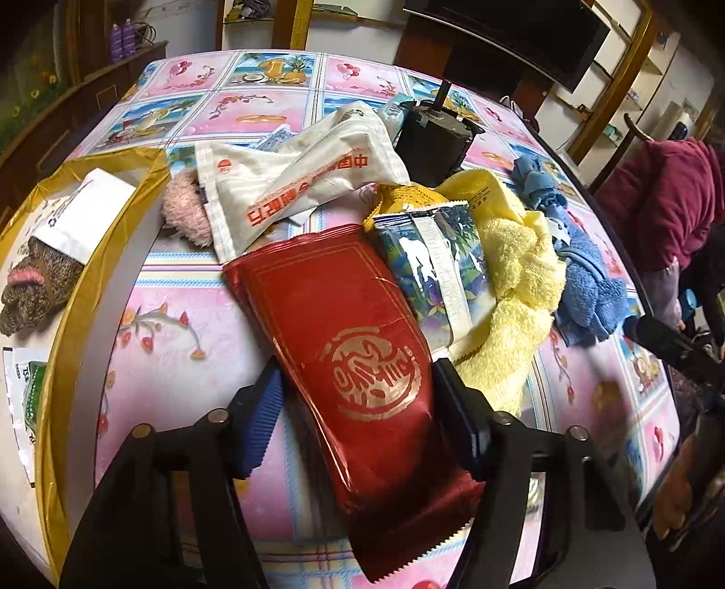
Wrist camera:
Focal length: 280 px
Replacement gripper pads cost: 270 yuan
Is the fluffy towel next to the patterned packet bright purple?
No, the fluffy towel next to the patterned packet is yellow.
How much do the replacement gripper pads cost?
The replacement gripper pads cost 270 yuan.
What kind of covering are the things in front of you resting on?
They are resting on a colourful, mostly pink tablecloth with printed pictures in squares.
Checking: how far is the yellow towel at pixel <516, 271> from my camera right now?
13.8 centimeters
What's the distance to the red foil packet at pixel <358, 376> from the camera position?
10.1 centimeters
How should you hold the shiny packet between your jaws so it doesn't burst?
Gently, with light pressure.
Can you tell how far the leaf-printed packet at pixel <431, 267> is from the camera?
14.0 centimeters
